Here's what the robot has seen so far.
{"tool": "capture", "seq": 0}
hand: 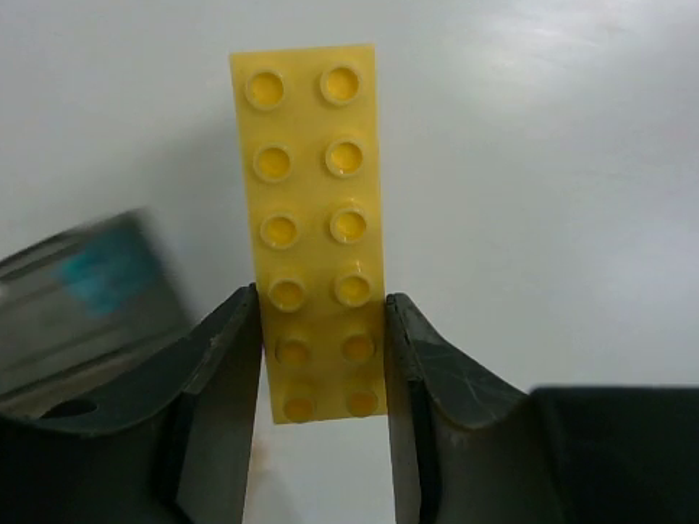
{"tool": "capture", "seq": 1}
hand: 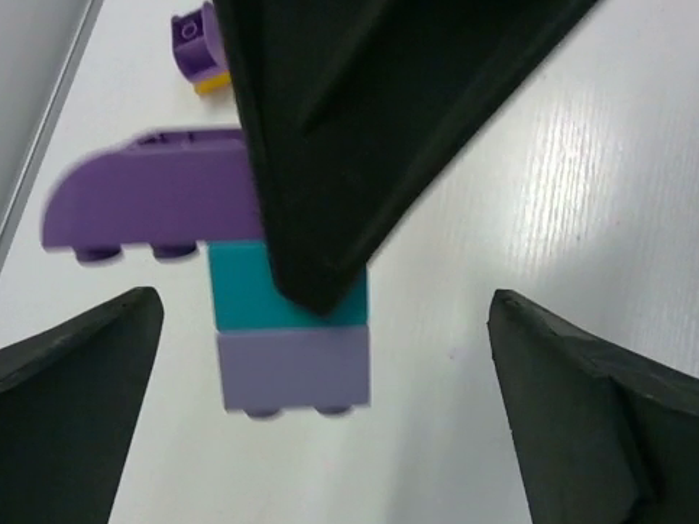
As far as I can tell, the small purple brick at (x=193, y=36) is 436 mm from the camera.
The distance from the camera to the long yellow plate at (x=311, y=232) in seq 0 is 131 mm.
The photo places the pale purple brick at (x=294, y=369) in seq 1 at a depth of 118 mm.
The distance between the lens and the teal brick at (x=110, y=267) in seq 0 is 277 mm.
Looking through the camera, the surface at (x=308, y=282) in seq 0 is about 135 mm away.
